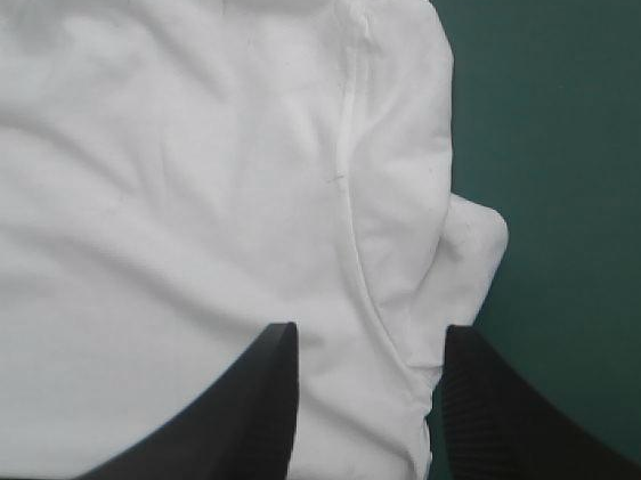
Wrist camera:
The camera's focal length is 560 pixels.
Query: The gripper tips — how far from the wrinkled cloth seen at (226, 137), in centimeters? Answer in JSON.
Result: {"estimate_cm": 24.2}
